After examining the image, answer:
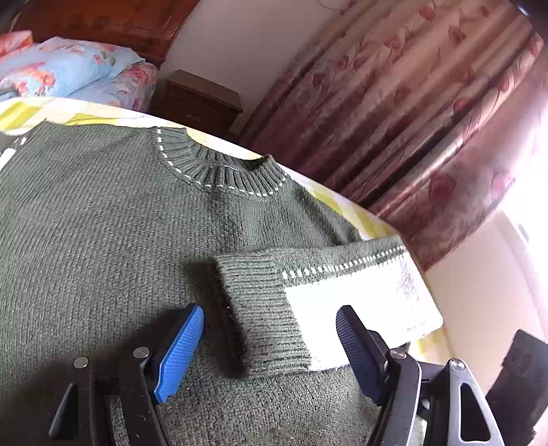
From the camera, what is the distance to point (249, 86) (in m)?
1.318

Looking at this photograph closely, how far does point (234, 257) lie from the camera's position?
14.3cm

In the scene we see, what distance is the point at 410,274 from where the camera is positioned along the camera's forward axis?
23.7 cm

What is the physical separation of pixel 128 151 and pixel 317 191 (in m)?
0.263

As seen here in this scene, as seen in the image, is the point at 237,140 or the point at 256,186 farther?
the point at 237,140

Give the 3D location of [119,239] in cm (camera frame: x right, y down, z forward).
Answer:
(-8.9, 0.8, 10.9)

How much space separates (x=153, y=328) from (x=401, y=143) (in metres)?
0.595

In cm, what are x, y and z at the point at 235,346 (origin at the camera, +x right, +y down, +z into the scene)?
(-2.1, 6.6, 10.8)

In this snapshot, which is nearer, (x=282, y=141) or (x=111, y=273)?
(x=111, y=273)

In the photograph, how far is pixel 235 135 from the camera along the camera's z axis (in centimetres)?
151.7

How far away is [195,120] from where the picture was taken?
1120 mm

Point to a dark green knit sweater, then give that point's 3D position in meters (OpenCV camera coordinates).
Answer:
[102, 224], at (-0.102, -0.002, 0.107)

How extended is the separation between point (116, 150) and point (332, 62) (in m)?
1.072

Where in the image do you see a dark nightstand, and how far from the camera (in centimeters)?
(198,99), 103.6 centimeters

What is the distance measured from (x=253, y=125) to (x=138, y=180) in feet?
4.313

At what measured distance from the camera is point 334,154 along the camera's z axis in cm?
71.9

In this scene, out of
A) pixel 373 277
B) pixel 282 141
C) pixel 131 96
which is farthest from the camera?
pixel 282 141

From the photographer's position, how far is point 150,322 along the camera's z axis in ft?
0.301

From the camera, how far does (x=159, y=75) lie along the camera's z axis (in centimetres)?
110.2
